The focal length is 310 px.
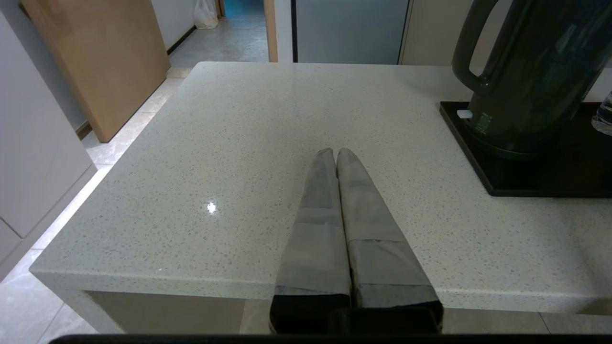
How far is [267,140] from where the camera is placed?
20.79 inches

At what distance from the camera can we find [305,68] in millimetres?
758

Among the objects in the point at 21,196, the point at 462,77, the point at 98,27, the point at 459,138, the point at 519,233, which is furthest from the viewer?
the point at 98,27

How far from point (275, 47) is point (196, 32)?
2667 millimetres

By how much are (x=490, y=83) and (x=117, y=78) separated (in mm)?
2433

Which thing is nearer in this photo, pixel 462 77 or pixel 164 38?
pixel 462 77

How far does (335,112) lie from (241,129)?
7.07 inches

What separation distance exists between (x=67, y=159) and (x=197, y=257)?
1731 mm

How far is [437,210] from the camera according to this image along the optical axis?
404 millimetres

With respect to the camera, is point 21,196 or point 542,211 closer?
point 542,211

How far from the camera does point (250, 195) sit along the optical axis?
0.43 metres

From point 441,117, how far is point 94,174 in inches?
78.04

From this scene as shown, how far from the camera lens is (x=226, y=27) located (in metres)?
4.28

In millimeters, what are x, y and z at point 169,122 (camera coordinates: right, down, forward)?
(-255, -100, 575)

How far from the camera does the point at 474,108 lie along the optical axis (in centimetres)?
48.1

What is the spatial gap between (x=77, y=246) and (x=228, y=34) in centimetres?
420.8

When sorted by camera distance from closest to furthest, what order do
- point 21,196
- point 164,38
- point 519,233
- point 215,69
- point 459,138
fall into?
point 519,233 → point 459,138 → point 215,69 → point 21,196 → point 164,38

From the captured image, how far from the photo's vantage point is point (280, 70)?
75.0 cm

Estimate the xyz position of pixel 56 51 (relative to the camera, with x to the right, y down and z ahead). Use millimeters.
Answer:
(-1346, -671, 1657)

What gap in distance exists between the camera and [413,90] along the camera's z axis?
65.9 cm

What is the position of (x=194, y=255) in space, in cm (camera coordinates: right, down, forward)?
(-13.0, 9.2, 35.8)

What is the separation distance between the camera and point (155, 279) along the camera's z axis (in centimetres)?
33.9

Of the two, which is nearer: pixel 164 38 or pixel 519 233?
pixel 519 233
